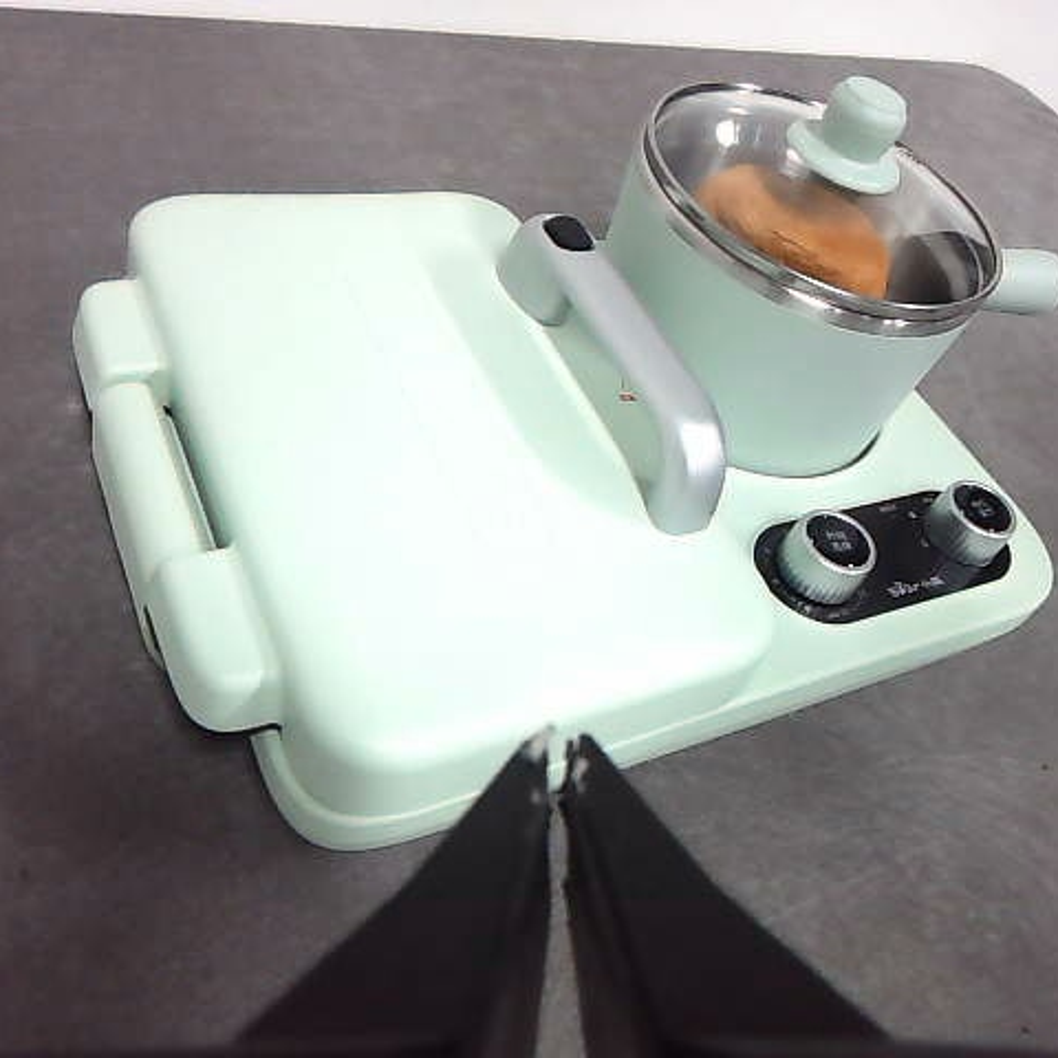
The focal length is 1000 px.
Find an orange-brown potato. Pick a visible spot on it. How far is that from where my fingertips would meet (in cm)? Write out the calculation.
Where the fingertips would meet: pixel (566, 770), depth ≈ 12.3 cm
Orange-brown potato: pixel (792, 225), depth ≈ 41.1 cm
Forward = object depth - fingertip depth = 41.1 - 12.3 = 28.8 cm
Right of the fingertips ≈ 9.5 cm
Down from the fingertips ≈ -15.4 cm
Straight-line distance = √(forward² + right² + down²) = √(28.8² + 9.5² + (-15.4)²) = 34.0 cm
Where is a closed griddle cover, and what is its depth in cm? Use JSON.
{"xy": [386, 439], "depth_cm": 33.6}
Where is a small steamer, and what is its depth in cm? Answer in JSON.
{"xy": [774, 333], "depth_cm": 37.7}
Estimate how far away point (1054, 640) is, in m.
0.500
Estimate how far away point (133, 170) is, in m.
0.528
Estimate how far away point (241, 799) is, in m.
0.334
